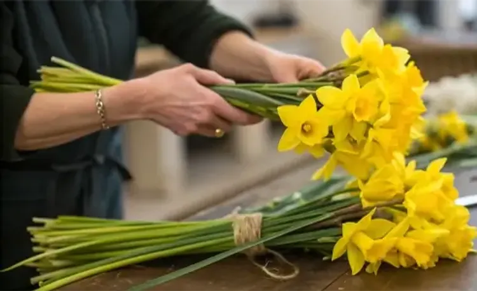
**How far away does the bundle of stems at <234, 92> sit from the point where this was shot, in feet? Round it.**
Roughly 5 feet.

**Find the real distance, not the image one, between the twine at <254, 234> and the gold bracelet at <101, 109>. Measure in feet. Round it.**
Roughly 1 foot.

